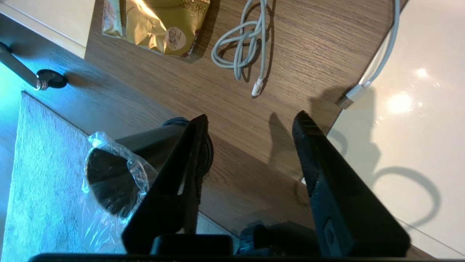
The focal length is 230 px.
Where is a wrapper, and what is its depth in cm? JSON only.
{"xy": [156, 25], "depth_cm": 24.9}
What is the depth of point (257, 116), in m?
0.293
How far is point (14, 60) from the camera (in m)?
0.769
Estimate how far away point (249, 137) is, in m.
0.303
